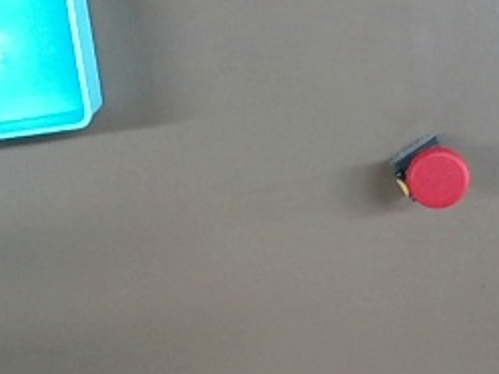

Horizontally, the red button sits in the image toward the right.
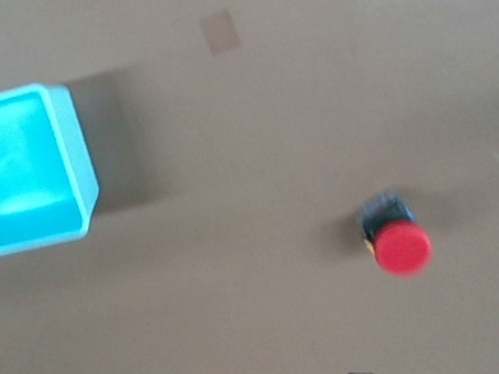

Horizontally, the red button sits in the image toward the right.
